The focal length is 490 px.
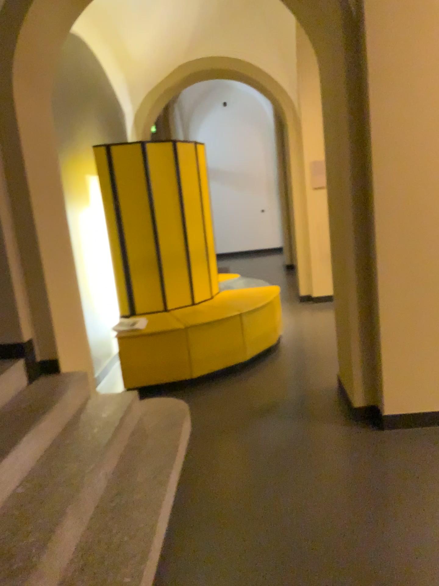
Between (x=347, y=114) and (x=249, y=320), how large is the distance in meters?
1.96

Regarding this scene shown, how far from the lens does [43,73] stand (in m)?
3.08

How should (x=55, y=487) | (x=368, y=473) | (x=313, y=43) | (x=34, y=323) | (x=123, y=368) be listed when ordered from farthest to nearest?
(x=123, y=368), (x=34, y=323), (x=313, y=43), (x=368, y=473), (x=55, y=487)

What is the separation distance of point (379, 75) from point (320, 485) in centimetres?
207

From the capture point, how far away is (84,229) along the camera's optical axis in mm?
4219

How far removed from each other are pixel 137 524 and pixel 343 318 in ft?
5.45

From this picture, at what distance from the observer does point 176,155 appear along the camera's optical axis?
429 cm

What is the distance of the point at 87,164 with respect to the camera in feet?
14.2

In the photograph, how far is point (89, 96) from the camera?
4453 millimetres

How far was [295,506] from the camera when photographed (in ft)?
7.44

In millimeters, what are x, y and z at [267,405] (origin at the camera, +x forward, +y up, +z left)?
(3371, -812, -336)

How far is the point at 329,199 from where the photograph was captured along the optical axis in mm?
2998

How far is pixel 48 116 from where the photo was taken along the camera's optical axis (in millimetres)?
3195

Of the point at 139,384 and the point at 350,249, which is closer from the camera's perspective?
the point at 350,249

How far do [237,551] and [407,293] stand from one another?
1.56 metres

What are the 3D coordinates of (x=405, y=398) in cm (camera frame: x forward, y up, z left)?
(282, -64, -107)

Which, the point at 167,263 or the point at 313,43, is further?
the point at 167,263

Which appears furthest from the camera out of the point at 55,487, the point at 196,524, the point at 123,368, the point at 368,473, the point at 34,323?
the point at 123,368

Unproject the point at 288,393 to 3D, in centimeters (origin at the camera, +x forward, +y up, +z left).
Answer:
(353, -77, -50)

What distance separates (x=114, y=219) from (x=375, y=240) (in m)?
2.23

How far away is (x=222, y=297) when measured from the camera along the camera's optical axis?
438 cm

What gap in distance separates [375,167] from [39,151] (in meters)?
2.02

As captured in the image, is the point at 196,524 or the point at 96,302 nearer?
the point at 196,524
